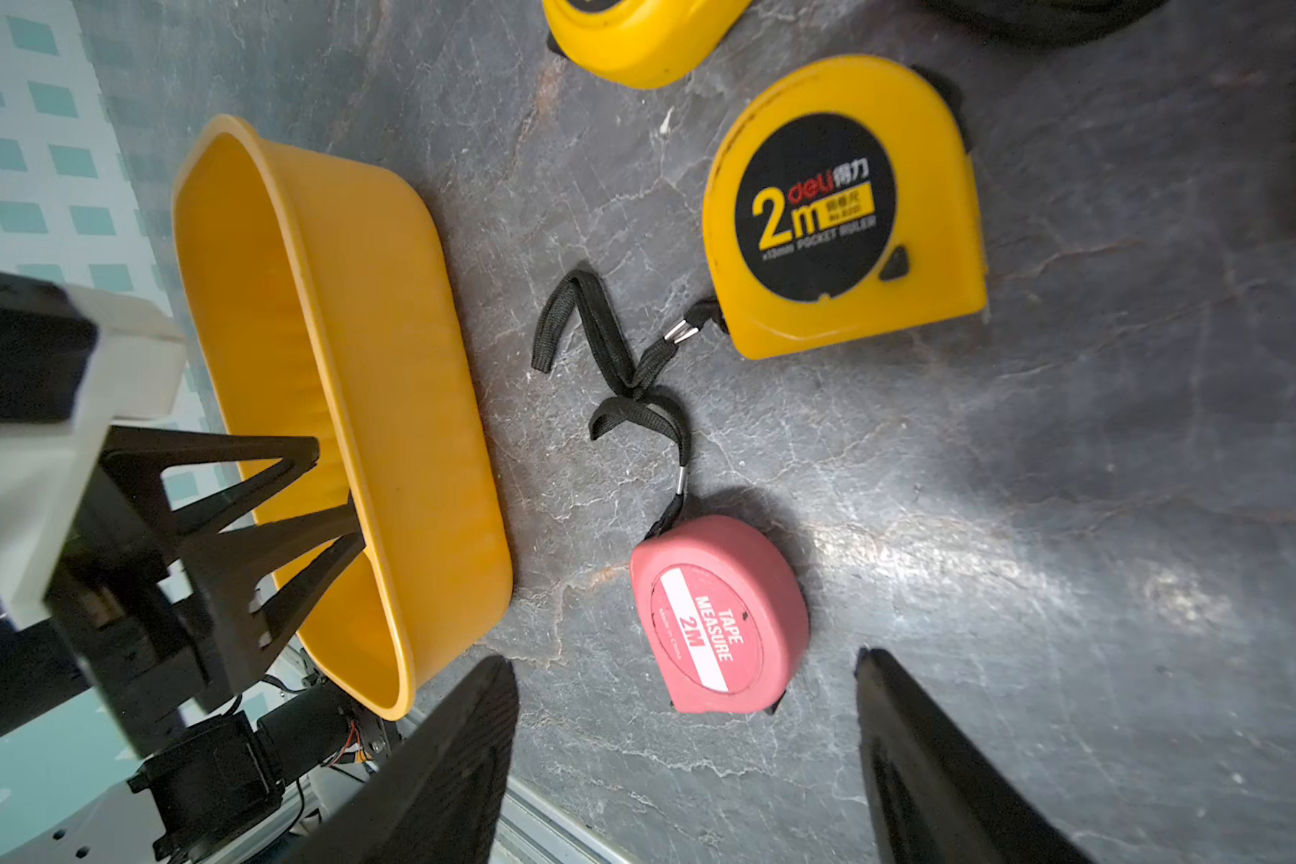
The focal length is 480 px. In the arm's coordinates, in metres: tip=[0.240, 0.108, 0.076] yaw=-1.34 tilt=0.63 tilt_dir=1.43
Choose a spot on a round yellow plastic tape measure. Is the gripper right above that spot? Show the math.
Round yellow plastic tape measure: at (842, 202)
Spot straight below the gripper: (812, 542)
Error right in the picture ≈ 0.011 m
Error up in the picture ≈ 0.088 m
Picture right, in the arm's axes = (cos(yaw), sin(yaw)) = (cos(-1.34), sin(-1.34)) = (0.229, -0.973)
Picture up, in the arm's axes = (-sin(yaw), cos(yaw)) = (0.973, 0.229)
Move = error right * picture right + error up * picture up = 0.011 * (0.229, -0.973) + 0.088 * (0.973, 0.229) = (0.088, 0.009) m
Target = tip + move = (0.240, 0.108) + (0.088, 0.009) = (0.328, 0.117) m
Distance to move = sqrt(0.088^2 + 0.009^2) = 0.088 m
Lined up (within 0.02 m)? 0.088 >= 0.02, so no
